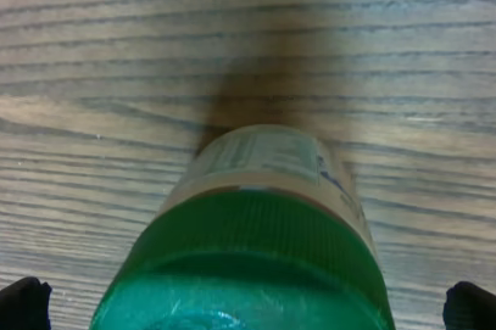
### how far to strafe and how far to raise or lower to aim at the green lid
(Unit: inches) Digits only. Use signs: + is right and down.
(-0.1, -0.8)

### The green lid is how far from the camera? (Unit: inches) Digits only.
2.8

